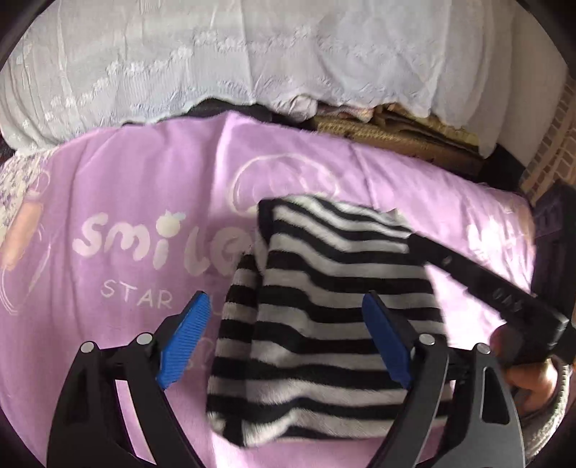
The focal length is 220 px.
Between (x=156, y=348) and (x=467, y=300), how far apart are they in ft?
1.163

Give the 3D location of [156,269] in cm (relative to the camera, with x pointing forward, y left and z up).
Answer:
(21.0, 13.9, -3.4)

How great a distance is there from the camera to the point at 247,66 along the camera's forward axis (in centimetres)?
38.4

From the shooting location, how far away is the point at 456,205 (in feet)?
1.146

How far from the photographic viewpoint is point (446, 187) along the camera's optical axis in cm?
37.0

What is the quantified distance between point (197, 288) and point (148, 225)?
0.117m

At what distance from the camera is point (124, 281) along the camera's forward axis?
0.185m

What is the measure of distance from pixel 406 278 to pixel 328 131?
433mm

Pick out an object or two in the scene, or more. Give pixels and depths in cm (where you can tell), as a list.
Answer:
- white lace cover [252, 54]
- purple blanket [126, 180]: 27.8 cm
- brick-patterned wall [554, 151]
- black-and-white striped knit garment [317, 259]

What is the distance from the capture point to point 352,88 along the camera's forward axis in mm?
416

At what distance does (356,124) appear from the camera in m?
0.513

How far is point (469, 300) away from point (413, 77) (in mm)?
498

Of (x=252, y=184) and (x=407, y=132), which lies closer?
(x=252, y=184)

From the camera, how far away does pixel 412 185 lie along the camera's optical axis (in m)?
0.357

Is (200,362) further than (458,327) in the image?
No

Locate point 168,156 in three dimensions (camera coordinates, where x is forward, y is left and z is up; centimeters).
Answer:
(32.0, 19.8, 13.9)

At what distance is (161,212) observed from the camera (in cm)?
26.4

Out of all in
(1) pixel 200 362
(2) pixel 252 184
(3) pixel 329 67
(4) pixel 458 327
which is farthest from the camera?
(3) pixel 329 67
